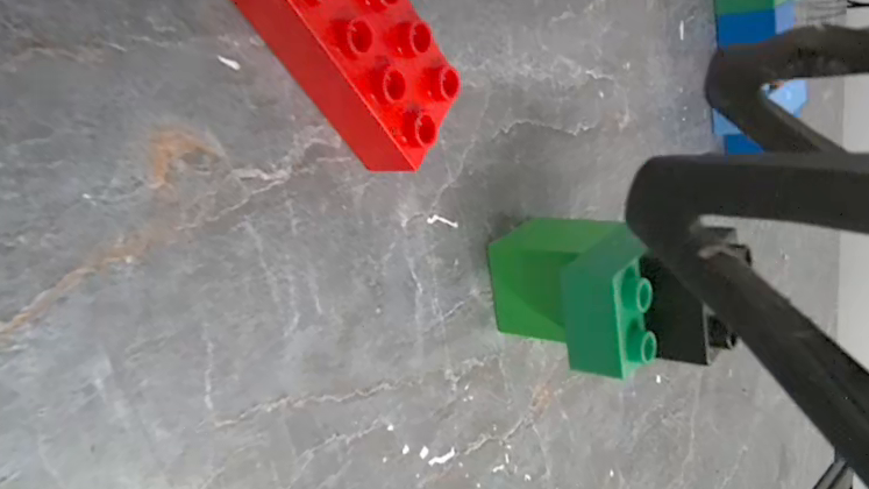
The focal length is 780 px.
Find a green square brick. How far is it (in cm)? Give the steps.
Position in the image: (606, 290)
Opposite edges: (563, 306), (650, 300)
Span in pixels = √((650 - 563)² + (306 - 300)²) = 87 px
Actual span ≈ 2.6 cm
Distance = focal length × actual span / span in pixels = 780 × 2.6 / 87 = 23.3 cm
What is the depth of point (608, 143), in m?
0.342
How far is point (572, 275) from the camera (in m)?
0.241
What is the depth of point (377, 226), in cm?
23.2
